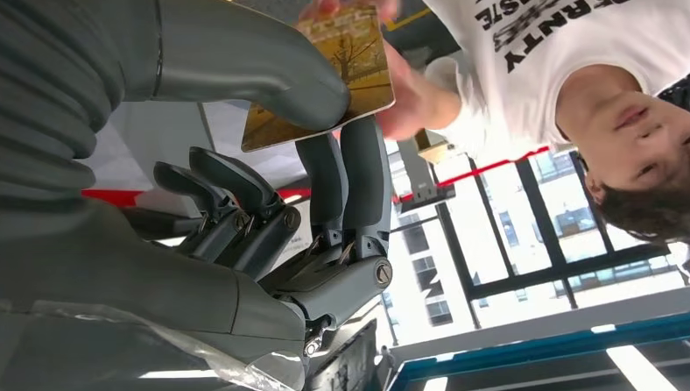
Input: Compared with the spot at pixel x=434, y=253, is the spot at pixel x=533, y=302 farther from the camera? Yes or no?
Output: No
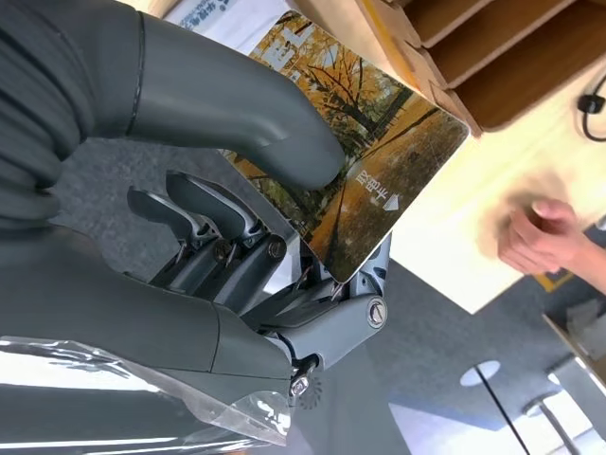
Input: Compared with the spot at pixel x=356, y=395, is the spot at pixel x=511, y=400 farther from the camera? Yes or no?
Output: Yes
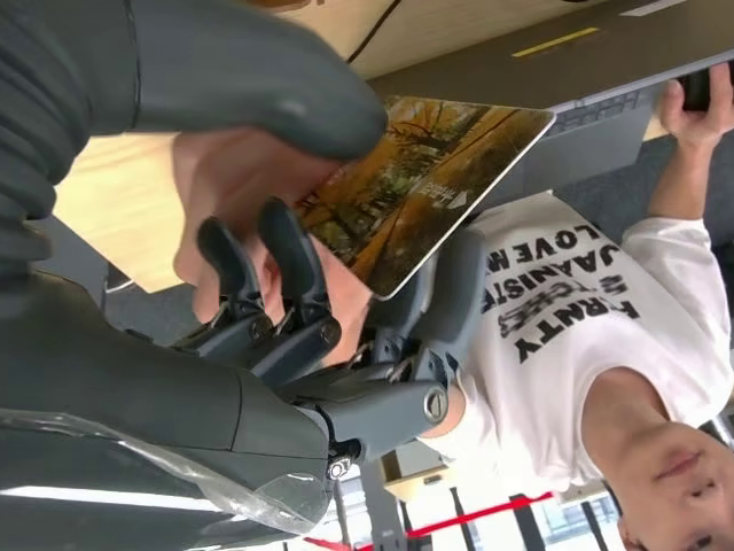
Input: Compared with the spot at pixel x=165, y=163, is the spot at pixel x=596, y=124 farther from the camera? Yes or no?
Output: Yes
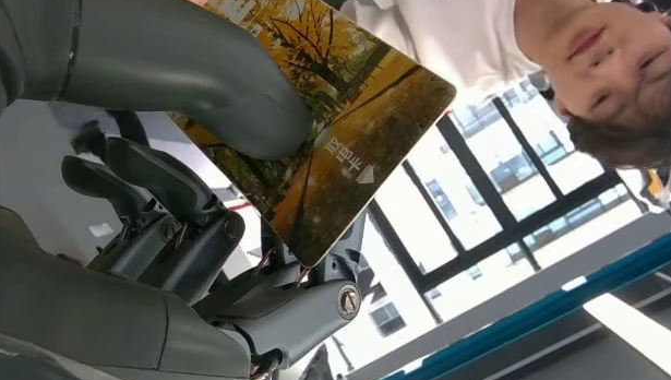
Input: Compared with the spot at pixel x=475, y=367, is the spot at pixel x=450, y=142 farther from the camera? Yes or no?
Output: Yes
